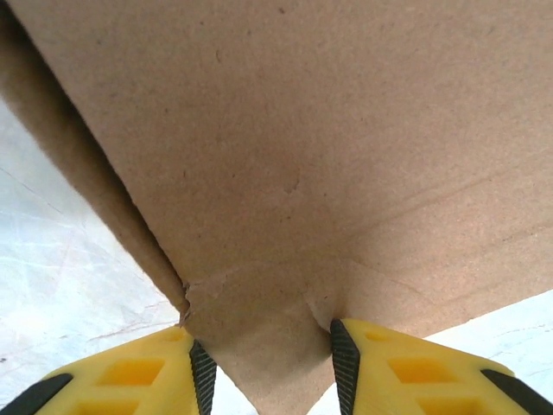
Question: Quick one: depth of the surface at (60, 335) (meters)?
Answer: 0.132 m.

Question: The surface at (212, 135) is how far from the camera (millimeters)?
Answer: 75 mm.

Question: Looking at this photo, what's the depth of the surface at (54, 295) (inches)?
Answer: 4.9 in.

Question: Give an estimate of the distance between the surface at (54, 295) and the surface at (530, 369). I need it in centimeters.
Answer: 25.4 cm.

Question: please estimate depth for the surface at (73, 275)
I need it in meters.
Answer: 0.124 m.

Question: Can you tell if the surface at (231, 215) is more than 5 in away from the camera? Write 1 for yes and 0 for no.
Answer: 0

